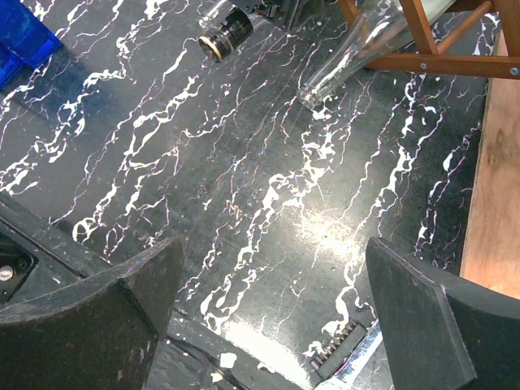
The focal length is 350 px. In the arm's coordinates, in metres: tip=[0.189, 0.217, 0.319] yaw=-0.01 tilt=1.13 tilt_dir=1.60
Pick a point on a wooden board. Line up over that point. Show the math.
Wooden board: at (509, 256)
Spot straight below the gripper: (295, 275)
Gap right in the picture ≈ 0.258 m
Gap up in the picture ≈ 0.017 m
Picture right, in the arm's axes = (cos(yaw), sin(yaw)) = (cos(-0.01), sin(-0.01)) = (1.000, -0.010)
Picture up, in the arm's axes = (-sin(yaw), cos(yaw)) = (0.010, 1.000)
Move = gap right * picture right + gap up * picture up = 0.258 * (1.000, -0.010) + 0.017 * (0.010, 1.000) = (0.258, 0.014) m
Target = tip + move = (0.189, 0.217) + (0.258, 0.014) = (0.447, 0.231) m
Length of the move = sqrt(0.258^2 + 0.014^2) = 0.258 m
Lined up before the move (within 0.02 m)? 0.258 >= 0.02, so no
